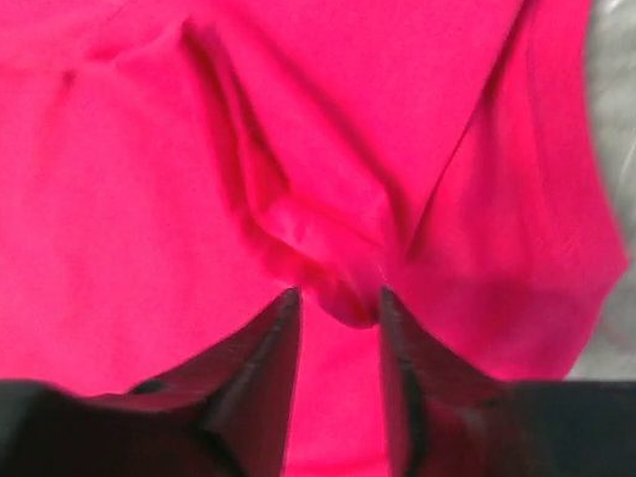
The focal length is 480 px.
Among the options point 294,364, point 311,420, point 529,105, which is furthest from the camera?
point 311,420

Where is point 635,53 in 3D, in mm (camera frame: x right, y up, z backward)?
(111, 65, -159)

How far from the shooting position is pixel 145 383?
0.081 meters

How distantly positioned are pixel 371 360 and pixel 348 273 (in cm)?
4.0

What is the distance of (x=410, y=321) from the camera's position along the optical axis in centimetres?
11.3

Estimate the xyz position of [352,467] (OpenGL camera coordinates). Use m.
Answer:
(0.014, -0.097, -0.200)

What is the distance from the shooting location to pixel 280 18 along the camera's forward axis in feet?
0.624

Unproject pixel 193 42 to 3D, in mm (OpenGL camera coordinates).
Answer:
(-47, 75, -187)

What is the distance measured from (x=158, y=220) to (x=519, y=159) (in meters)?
0.162

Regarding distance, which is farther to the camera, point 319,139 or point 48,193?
point 48,193

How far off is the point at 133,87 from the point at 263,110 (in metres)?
0.066

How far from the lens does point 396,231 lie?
0.609 ft

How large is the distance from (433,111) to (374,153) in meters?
0.027

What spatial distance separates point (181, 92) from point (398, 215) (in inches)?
4.06

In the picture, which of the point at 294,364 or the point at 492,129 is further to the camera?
the point at 492,129

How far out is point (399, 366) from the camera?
87 millimetres

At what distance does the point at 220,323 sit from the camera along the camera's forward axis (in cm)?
23.0

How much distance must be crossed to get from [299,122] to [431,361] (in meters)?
0.122

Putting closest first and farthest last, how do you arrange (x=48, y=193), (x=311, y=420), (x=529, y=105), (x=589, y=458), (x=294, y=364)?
1. (x=589, y=458)
2. (x=294, y=364)
3. (x=529, y=105)
4. (x=311, y=420)
5. (x=48, y=193)

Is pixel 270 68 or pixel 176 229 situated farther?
pixel 176 229

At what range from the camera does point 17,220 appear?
0.857 ft

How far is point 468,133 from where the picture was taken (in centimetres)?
17.7

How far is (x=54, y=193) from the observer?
251mm
